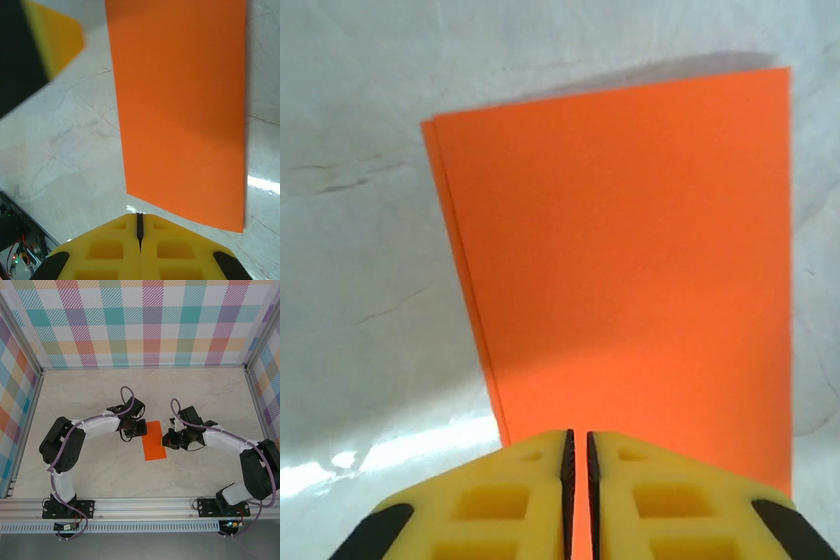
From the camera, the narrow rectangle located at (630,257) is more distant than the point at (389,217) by 2.2 cm.
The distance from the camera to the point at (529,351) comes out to 11.3 cm.
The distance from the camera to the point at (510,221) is 10.4 cm.
